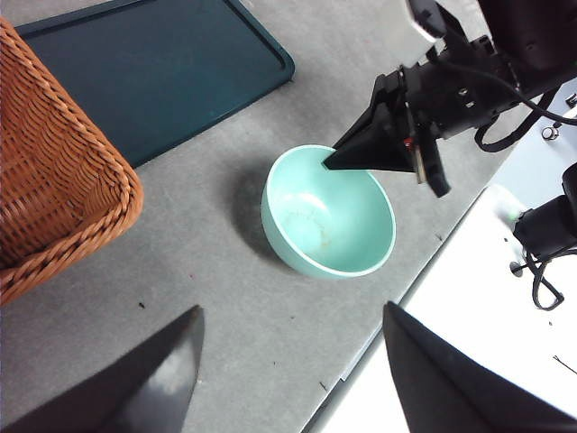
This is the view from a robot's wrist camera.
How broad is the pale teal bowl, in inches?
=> about 4.6 inches
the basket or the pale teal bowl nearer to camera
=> the basket
